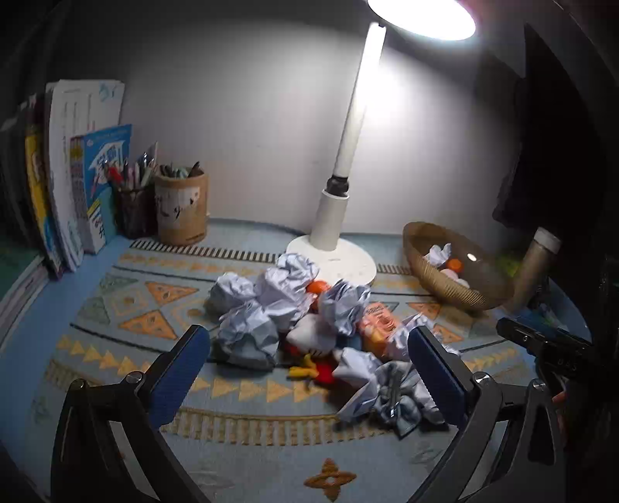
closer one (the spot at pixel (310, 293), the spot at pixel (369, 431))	the spot at pixel (369, 431)
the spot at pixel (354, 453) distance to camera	159 millimeters
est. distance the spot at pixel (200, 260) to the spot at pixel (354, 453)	338 millimeters
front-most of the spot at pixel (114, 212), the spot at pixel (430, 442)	the spot at pixel (430, 442)
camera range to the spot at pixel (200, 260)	356 millimeters
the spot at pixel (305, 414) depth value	190 millimeters
